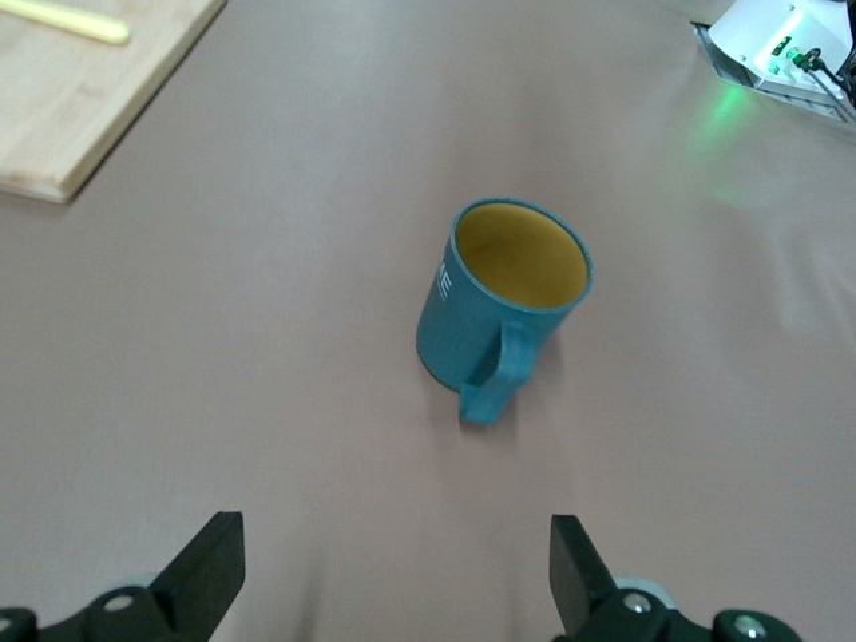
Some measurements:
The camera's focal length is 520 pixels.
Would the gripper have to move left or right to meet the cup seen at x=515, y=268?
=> Confirmed: right.
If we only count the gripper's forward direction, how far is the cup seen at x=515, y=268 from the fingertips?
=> The cup seen at x=515, y=268: 161 mm.
